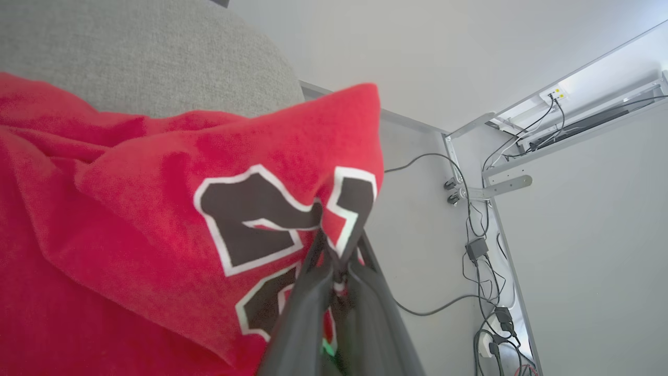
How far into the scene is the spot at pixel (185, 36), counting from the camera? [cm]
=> ~23.7 cm
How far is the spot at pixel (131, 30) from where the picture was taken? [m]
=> ~0.207 m
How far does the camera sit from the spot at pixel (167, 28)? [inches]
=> ~9.0 in
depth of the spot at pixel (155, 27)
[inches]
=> ~8.8 in
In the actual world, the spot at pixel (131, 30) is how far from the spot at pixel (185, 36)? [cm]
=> ~4.4 cm
